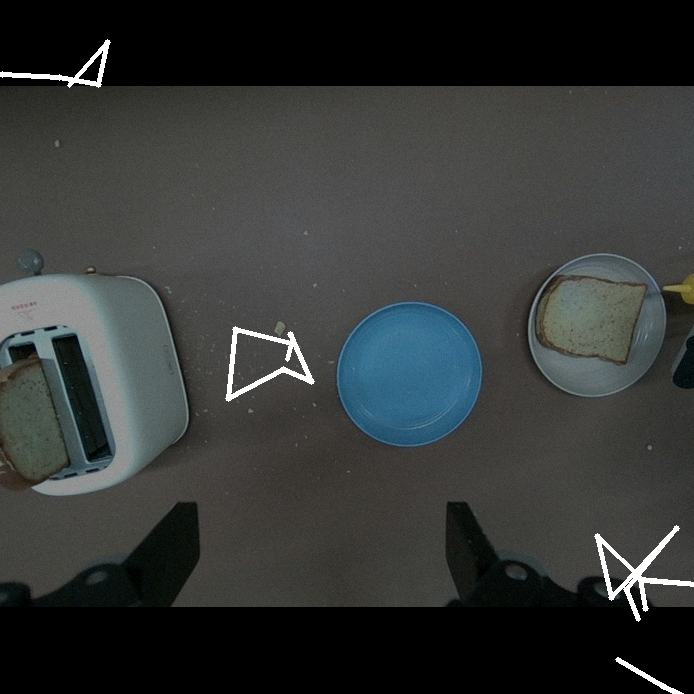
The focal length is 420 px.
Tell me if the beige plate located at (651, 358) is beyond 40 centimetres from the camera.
yes
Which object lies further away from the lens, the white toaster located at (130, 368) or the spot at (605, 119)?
the spot at (605, 119)
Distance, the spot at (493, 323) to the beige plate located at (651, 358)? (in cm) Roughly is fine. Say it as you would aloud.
twenty-three centimetres
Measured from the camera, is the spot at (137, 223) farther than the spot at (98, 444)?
yes
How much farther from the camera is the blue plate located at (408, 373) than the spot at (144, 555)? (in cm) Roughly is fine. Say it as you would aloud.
forty-eight centimetres
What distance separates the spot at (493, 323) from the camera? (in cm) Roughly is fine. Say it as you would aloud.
sixty centimetres
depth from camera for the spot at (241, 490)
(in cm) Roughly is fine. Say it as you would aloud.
sixty centimetres
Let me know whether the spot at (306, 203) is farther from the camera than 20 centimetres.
yes
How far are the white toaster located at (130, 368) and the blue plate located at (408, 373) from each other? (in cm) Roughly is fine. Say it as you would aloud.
thirty-five centimetres
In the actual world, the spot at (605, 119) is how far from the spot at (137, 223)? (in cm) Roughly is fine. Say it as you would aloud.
sixty-five centimetres
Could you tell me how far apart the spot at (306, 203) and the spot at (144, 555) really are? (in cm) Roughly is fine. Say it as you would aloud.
fifty-one centimetres
